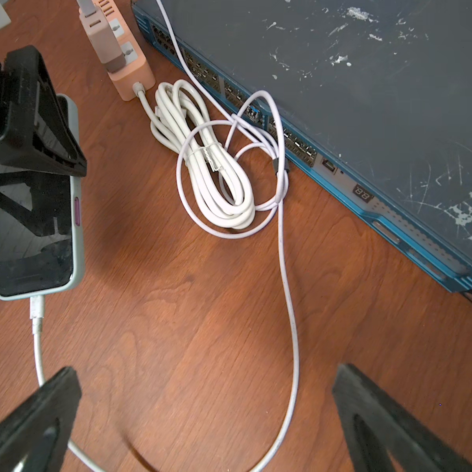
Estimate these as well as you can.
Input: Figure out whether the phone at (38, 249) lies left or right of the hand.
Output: left
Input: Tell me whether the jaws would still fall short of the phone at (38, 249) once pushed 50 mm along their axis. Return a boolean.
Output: true
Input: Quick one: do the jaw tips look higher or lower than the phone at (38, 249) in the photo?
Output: lower
